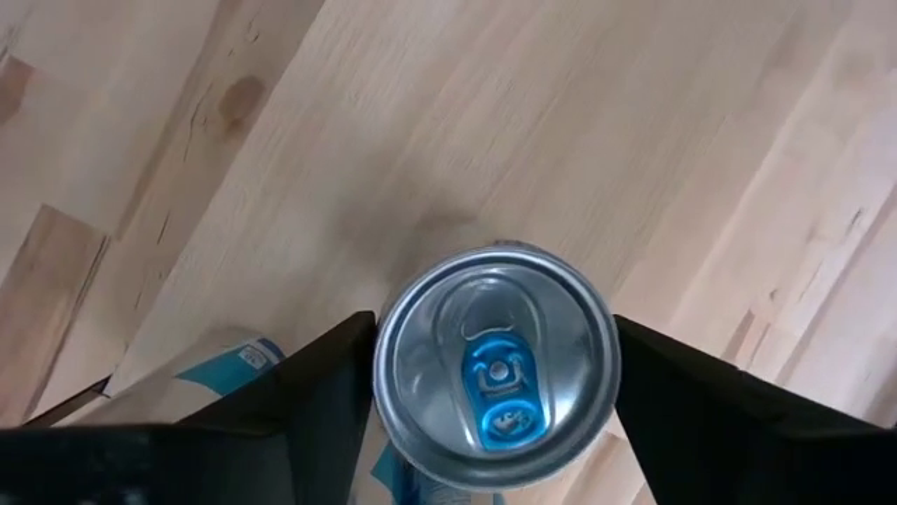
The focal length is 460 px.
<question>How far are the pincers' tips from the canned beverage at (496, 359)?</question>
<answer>1.7 cm</answer>
